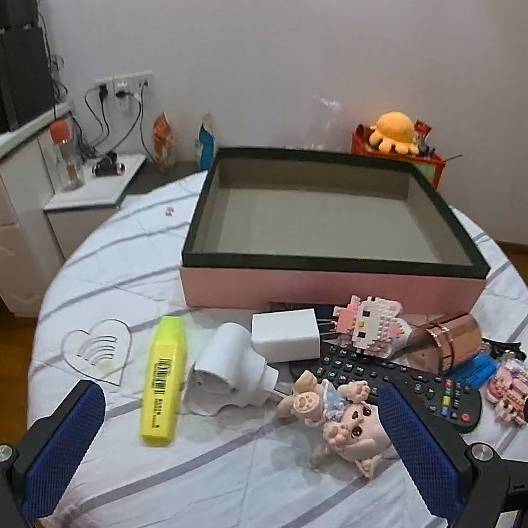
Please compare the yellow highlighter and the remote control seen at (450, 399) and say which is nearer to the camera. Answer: The remote control, by the look of it.
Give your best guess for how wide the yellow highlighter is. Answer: Looks like 0.026 m.
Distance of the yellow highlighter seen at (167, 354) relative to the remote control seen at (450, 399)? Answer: Approximately 0.208 m.
